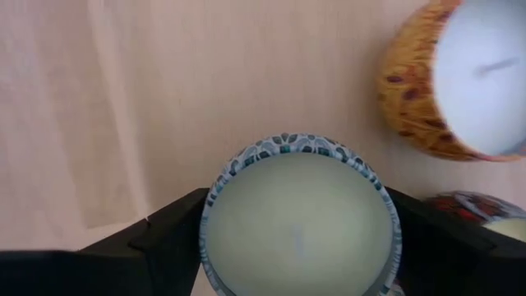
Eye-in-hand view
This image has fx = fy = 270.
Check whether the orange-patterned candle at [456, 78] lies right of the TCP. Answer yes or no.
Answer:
Yes.
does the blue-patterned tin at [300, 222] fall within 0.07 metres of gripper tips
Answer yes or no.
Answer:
Yes.
